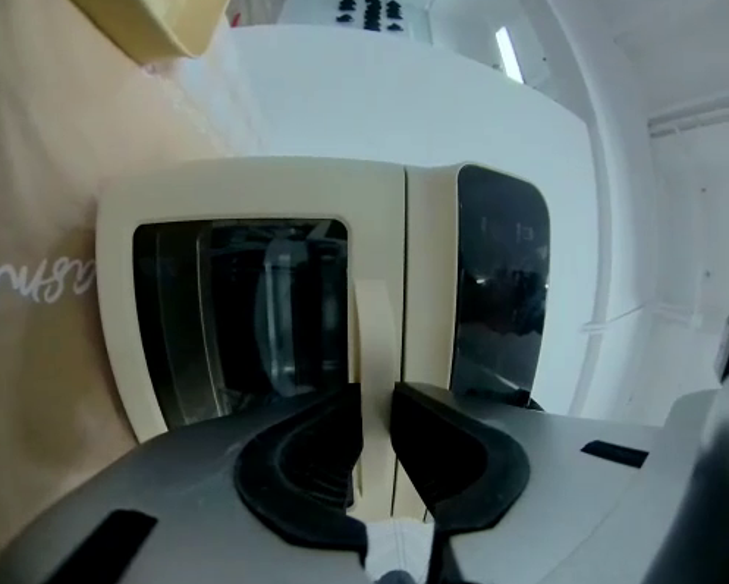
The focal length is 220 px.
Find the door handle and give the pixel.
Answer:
[373, 319]

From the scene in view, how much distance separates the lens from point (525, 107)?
1.797ft

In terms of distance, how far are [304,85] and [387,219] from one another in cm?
62.3

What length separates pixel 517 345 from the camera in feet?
0.384

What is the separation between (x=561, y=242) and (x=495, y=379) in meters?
0.885

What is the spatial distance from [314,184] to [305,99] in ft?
1.880

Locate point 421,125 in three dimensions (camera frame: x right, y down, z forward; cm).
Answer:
(15.6, -45.6, 50.4)

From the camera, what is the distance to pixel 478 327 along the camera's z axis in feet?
0.364

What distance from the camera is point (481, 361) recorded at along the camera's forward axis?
0.115 m

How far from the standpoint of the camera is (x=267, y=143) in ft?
1.323

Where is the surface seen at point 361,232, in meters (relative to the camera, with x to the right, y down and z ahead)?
(-0.001, -0.028, 0.100)

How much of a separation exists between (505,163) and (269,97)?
2.320ft

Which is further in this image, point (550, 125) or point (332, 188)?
point (550, 125)

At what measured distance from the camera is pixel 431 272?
0.104 meters

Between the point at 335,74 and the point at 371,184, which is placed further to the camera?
the point at 335,74

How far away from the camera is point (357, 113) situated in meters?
0.471

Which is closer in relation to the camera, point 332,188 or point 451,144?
point 332,188

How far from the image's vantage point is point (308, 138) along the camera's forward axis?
46.1 centimetres
